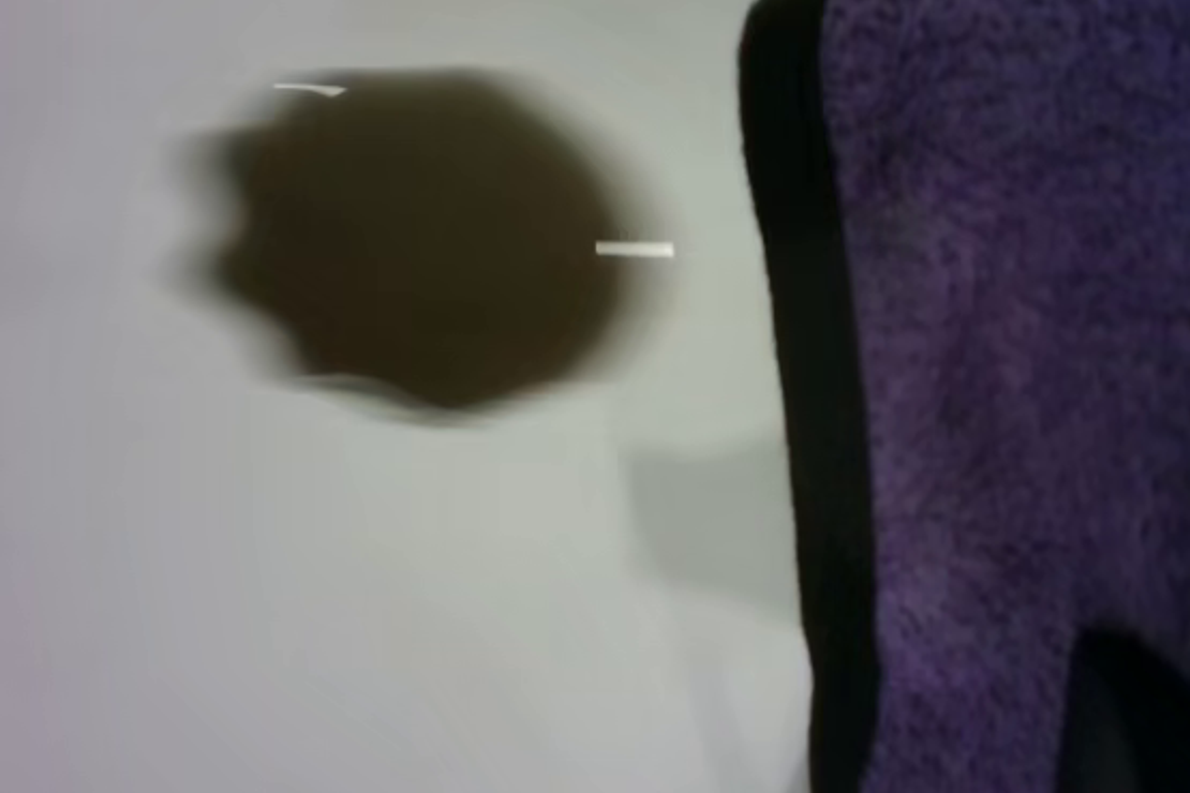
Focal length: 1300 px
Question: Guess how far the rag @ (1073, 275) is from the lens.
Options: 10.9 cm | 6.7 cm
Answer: 10.9 cm

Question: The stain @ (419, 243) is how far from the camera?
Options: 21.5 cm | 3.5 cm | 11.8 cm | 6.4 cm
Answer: 21.5 cm

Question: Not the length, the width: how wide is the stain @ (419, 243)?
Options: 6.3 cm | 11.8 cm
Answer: 6.3 cm

